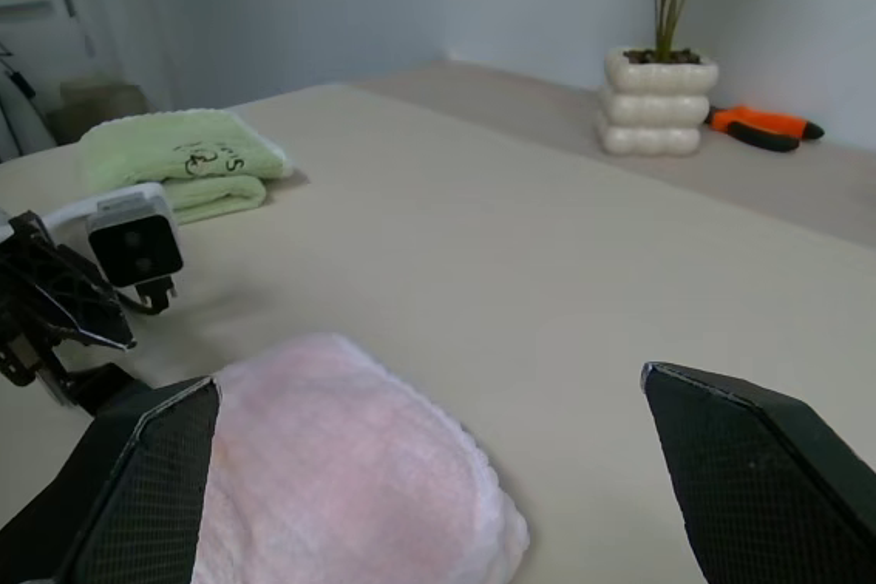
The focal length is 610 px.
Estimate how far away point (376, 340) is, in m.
0.345
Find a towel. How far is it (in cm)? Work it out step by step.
Position in the image: (212, 162)
Edges: (86, 175), (286, 157)
Size in the image = √((286 − 86)² + (175 − 157)²) = 201 px
True size ≈ 15.8 cm
Depth = focal length × true size / size in the image = 610 × 15.8 / 201 = 48.0 cm
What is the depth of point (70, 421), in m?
0.306
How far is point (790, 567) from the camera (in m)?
0.067
